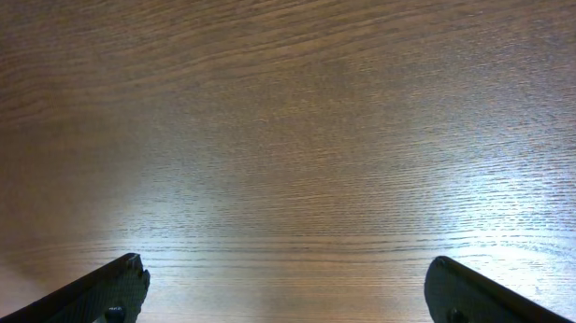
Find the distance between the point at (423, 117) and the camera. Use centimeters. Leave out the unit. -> 20
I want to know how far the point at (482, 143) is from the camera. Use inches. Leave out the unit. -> 8
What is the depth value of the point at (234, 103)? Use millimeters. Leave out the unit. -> 217
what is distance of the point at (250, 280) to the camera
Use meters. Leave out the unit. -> 0.29
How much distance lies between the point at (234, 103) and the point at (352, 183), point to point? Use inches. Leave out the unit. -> 4
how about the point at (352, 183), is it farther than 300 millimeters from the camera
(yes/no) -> no
